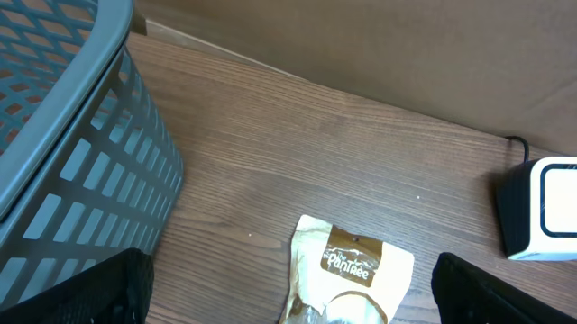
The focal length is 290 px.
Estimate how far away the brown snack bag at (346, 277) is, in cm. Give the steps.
Real span ≈ 14.8 cm
Edge pixels: (290, 269), (408, 286)
Apparent span = √((408 − 290)² + (286 − 269)²) = 119 px
Distance from the camera = focal length × real span / apparent span = 290 × 14.8 / 119 = 36.1 cm
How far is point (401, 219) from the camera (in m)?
0.40
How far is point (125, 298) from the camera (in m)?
0.08
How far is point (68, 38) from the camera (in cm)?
28.3
